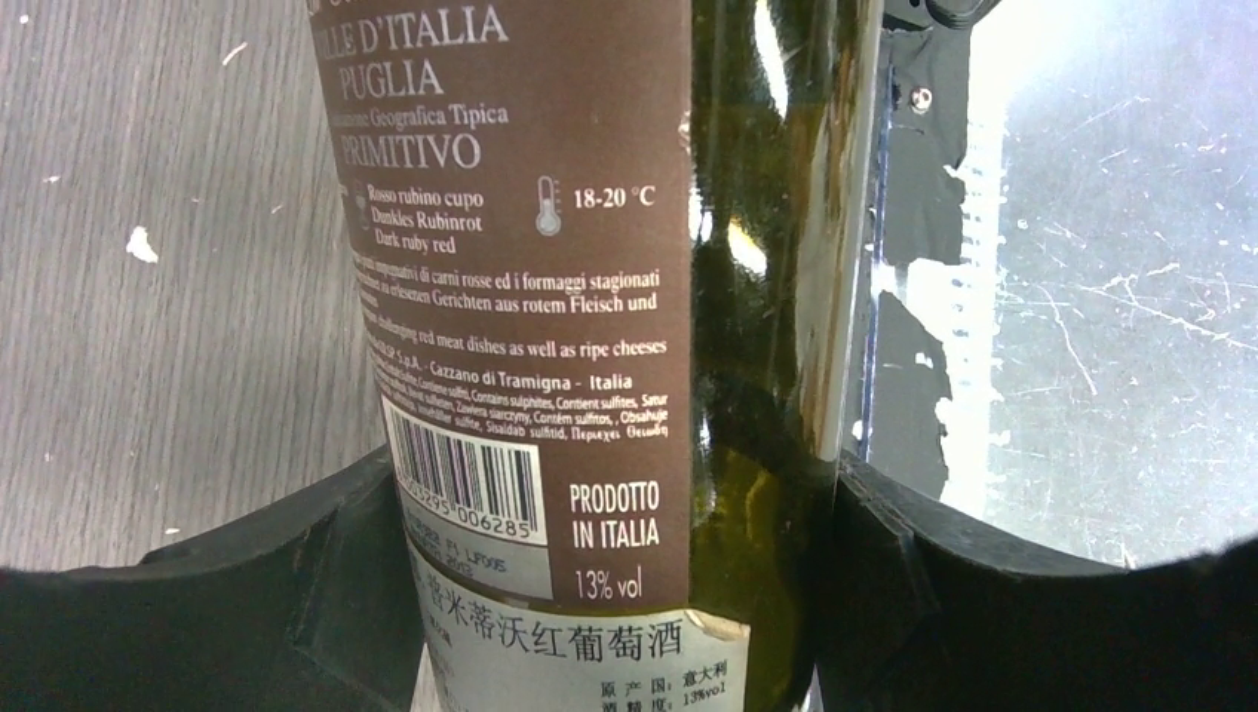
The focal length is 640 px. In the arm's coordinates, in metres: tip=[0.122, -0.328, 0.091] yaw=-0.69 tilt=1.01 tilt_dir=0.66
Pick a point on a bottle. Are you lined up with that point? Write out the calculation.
Bottle: pixel (600, 152)
Going straight down, the gripper lands at: (551, 432)
Error right in the image ≈ -0.029 m, ignoring height (the point only appears right of the landing spot because of the viewpoint)
Error up in the image ≈ 0.029 m
Image right, in the arm's axes = (cos(yaw), sin(yaw)) = (cos(-0.69), sin(-0.69)) = (0.771, -0.637)
Image up, in the arm's axes = (-sin(yaw), cos(yaw)) = (0.637, 0.771)
Move = error right × image right + error up × image up = -0.029 × (0.771, -0.637) + 0.029 × (0.637, 0.771) = (-0.004, 0.041) m
Goal = tip + move = (0.122, -0.328) + (-0.004, 0.041) = (0.118, -0.287) m
Distance to move = √((-0.004)² + 0.041²) = 0.041 m
Lined up (within 0.02 m)? 0.041 ≥ 0.02, so no
